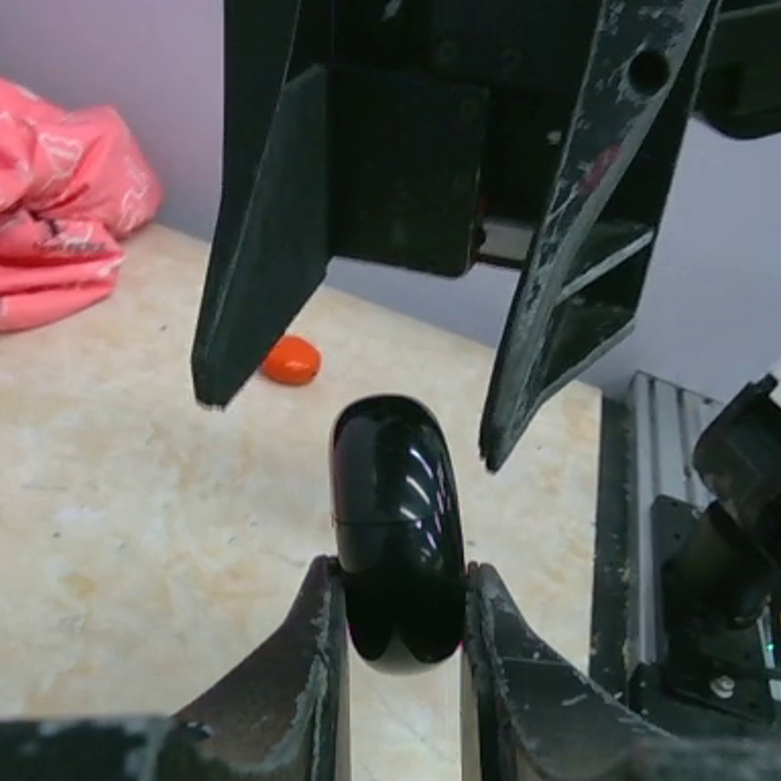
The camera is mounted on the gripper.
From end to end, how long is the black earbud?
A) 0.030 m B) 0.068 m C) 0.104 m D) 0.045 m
D
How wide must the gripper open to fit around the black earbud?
0.019 m
